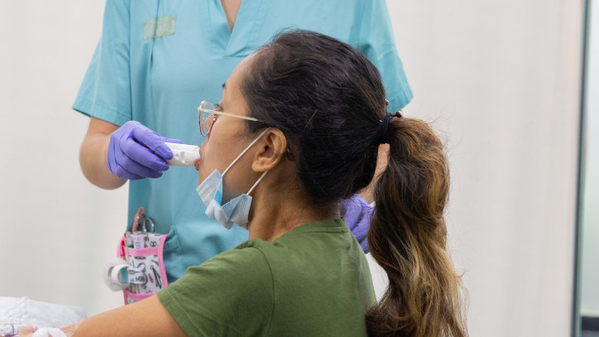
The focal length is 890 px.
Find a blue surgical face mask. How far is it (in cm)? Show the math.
Pixel: (233, 204)
Opposite edges: (219, 223), (263, 130)
Size in the image = √((263 - 219)² + (223 - 130)²) = 103 px
Actual size ≈ 14.1 cm
Distance from the camera = focal length · actual size / size in the image = 890 · 14.1 / 103 = 121.8 cm
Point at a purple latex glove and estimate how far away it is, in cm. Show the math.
Pixel: (137, 152)
Opposite edges: (107, 146), (171, 158)
Size in the image = √((171 - 107)² + (158 - 146)²) = 65 px
Actual size ≈ 9.9 cm
Distance from the camera = focal length · actual size / size in the image = 890 · 9.9 / 65 = 135.6 cm
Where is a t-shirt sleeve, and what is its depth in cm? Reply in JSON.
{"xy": [223, 305], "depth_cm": 99.8}
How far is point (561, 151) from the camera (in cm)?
190.0
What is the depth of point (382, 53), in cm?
146.8
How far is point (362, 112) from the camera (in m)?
1.12
